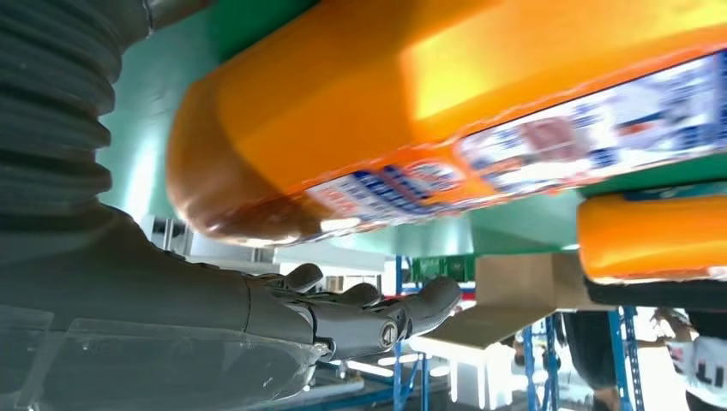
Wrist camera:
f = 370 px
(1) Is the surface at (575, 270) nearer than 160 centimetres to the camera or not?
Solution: Yes
